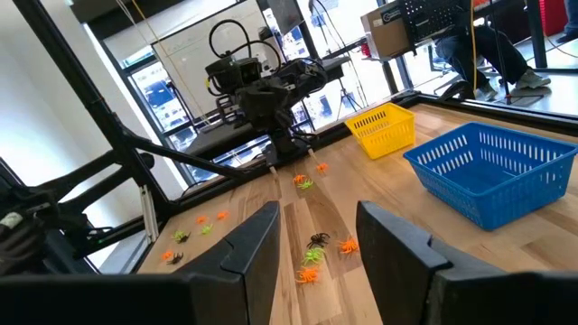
1. I want to know how far pixel <480, 58> is from the camera.
~8.4ft
2. Is pixel <503, 24> nearer than 19ft to the camera or not? Answer yes or no.
yes
3. Relative to the camera, is pixel <531, 255> farther off than pixel <351, 20>? Answer yes or no.
no
4. Would pixel <431, 280> be farther from the viewpoint than pixel <536, 21>? Answer yes or no.
no
5. Tell me the distance from the viewpoint to pixel <252, 194>.
~2.2ft
6. Using depth, how far is pixel <536, 21> from pixel <503, 24>?
~0.8ft
7. Pixel <351, 20> from pixel <531, 255>, distance?
~9.8ft
8. From pixel <252, 194>, how far is pixel <480, 58>?
~9.0ft
